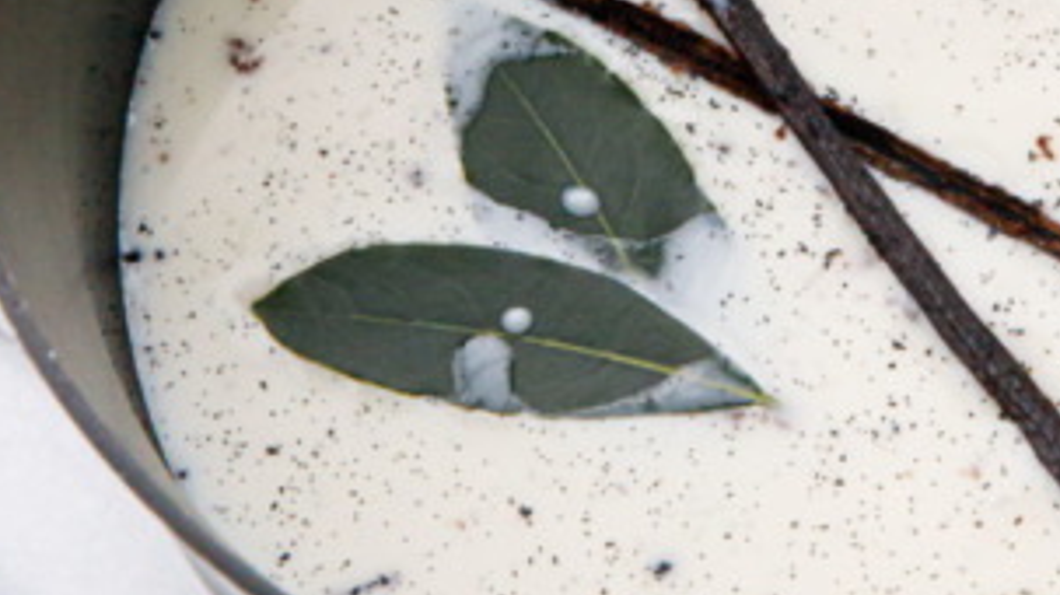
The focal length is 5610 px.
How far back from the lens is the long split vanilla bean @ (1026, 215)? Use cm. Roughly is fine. 64 cm
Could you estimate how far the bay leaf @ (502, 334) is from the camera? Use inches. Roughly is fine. 25 in
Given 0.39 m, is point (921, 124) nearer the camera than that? No
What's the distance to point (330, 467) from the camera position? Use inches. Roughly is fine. 25 in
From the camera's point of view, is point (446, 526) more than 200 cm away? No
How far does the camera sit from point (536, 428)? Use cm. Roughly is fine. 62 cm
